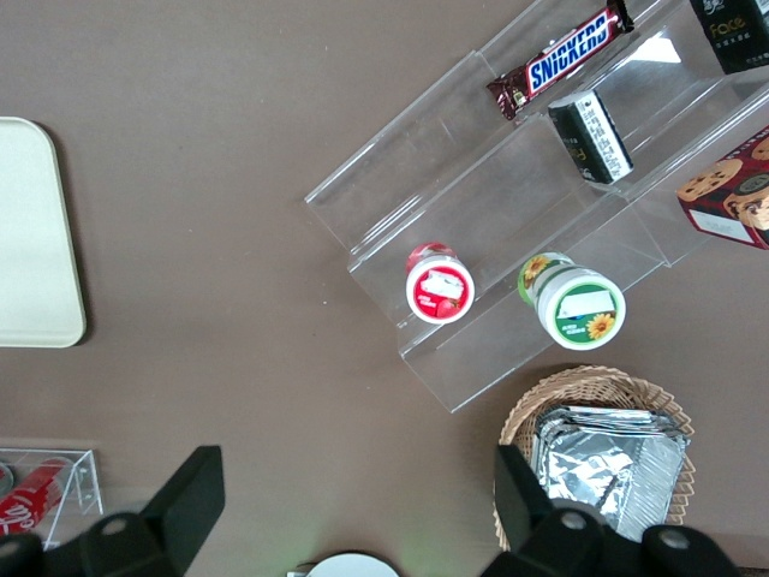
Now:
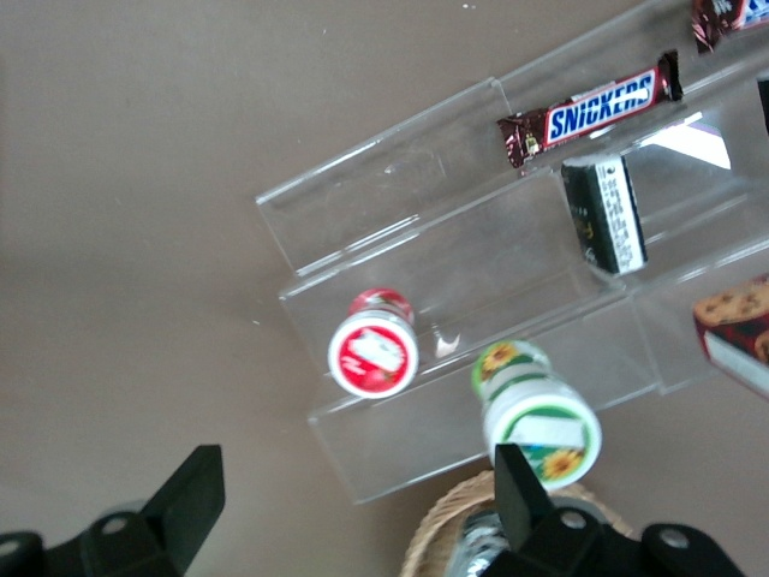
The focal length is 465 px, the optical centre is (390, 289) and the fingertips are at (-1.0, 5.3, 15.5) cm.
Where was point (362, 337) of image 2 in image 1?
[429, 277]
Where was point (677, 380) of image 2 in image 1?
[678, 255]
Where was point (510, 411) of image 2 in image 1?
[554, 297]
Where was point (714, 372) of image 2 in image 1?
[704, 239]
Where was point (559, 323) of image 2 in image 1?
[574, 233]
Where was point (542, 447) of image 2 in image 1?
[583, 317]
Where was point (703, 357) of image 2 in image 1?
[693, 230]
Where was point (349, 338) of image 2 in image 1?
[419, 281]
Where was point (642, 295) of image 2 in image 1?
[634, 194]
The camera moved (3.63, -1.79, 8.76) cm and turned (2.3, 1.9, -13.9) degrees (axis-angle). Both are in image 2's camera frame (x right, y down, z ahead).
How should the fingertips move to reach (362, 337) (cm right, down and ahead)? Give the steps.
Same point in image 1: (429, 277)
Lens distortion: small
With the camera's turn undone = (429, 277) rotated by (-2.3, -1.9, 13.9) degrees = (413, 303)
Parallax in x = 413 − 362 = 51 px
Pixels from centre = 413 − 390 = 23 px
Depth = (focal length × move right − pixels from centre × move ahead) / parallax = (465 × 3.63 − 23 × 8.76) / 51 = (1687.95 − 201.48) / 51 = 1486.47 / 51 = 29.1 cm
Right of the camera = (x − centre x) × depth / focal length = (362 − 390) × 29.1 / 465 = -1.8 cm
Down from the camera = (y − centre y) × depth / focal length = (337 − 289) × 29.1 / 465 = 3.0 cm
From the fingertips = (right, down, depth) − fingertips = (-1.8, 3.0, 29.1) − (-1.0, 5.3, 15.5) = (-0.8, -2.3, 13.6) cm
Is that point where the fingertips would close? no
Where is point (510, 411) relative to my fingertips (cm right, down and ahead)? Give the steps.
Same point in image 1: (554, 297)
Lens distortion: small
With the camera's turn undone = (554, 297) rotated by (-2.3, -1.9, 13.9) degrees = (529, 352)
Parallax in y = 352 − 411 = -59 px
Pixels from centre = 352 − 289 = 63 px
Depth = (focal length × move down − pixels from centre × move ahead) / parallax = (465 × (-1.79) − 63 × 8.76) / (-59) = (-832.35 − 551.88) / (-59) = -1384.23 / (-59) = 23.5 cm
Right of the camera = (x − centre x) × depth / focal length = (510 − 390) × 23.5 / 465 = 6.1 cm
Down from the camera = (y − centre y) × depth / focal length = (411 − 289) × 23.5 / 465 = 6.2 cm
From the fingertips = (right, down, depth) − fingertips = (6.1, 6.2, 23.5) − (-1.0, 5.3, 15.5) = (7.1, 0.9, 8.0) cm
Is that point where the fingertips would close? no
